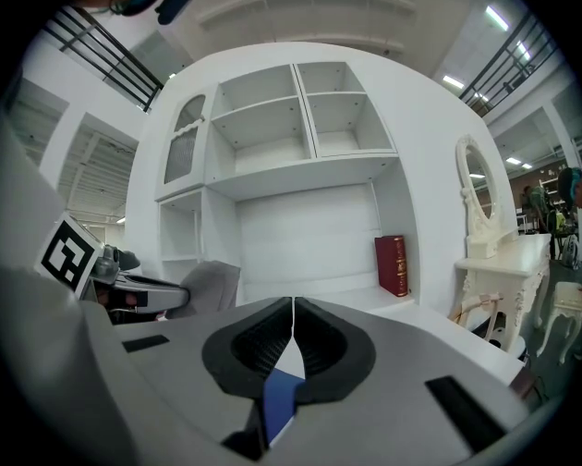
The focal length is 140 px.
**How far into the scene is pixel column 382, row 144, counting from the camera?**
16.4 in from the camera.

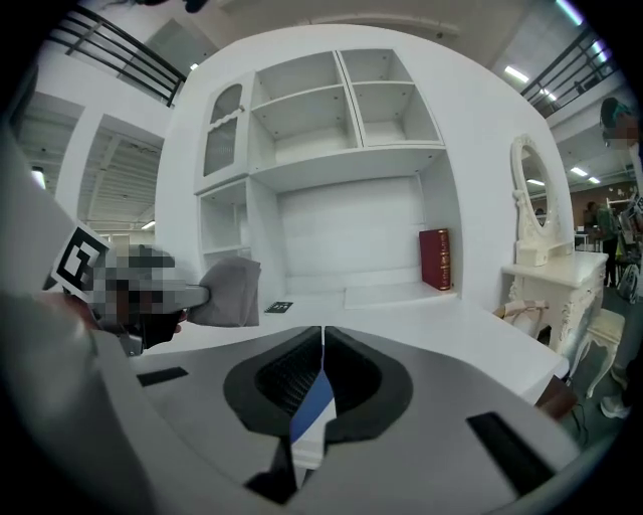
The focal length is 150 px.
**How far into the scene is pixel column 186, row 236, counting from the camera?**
36.1 in from the camera.

